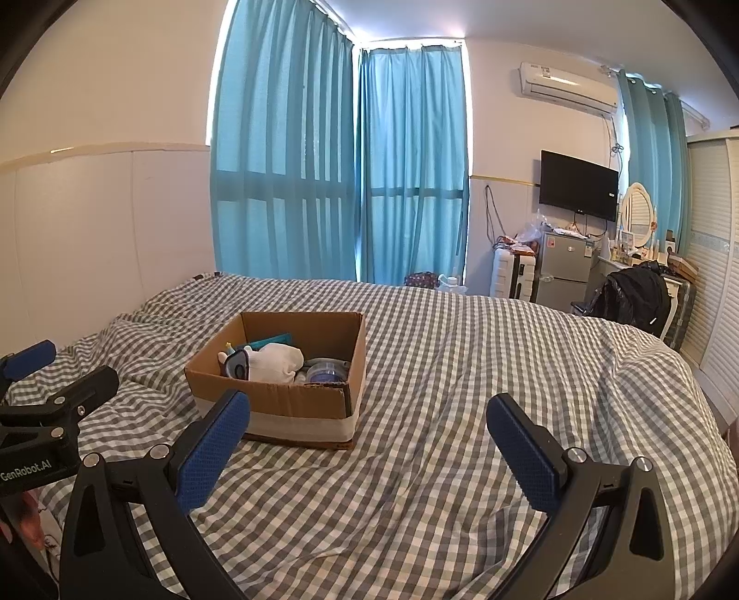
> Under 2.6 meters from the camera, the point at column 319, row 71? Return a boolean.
True
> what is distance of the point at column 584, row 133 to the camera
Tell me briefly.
Around 1.45 meters.
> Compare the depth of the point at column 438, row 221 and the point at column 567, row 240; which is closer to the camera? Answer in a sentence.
I'd say the point at column 567, row 240.
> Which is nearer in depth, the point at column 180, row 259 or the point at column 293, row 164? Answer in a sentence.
The nearer one is the point at column 180, row 259.
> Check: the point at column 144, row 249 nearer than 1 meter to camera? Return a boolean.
True
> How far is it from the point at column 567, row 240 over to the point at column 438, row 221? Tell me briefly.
Roughly 1.09 meters in a straight line.
